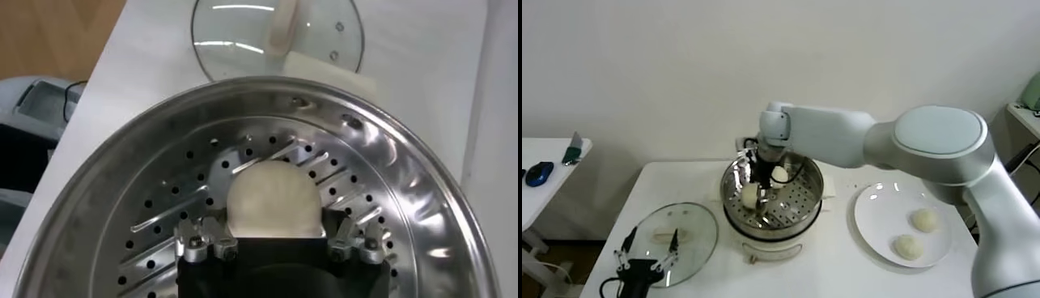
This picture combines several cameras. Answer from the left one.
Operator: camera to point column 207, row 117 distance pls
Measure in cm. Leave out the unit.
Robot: 23.1
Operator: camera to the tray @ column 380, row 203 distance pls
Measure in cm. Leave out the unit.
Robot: 24.4
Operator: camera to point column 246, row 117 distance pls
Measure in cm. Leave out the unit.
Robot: 24.4
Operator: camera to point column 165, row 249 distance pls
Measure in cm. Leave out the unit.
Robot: 22.6
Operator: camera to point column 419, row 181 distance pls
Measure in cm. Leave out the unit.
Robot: 20.2
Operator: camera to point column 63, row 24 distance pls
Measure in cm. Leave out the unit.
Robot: 114.9
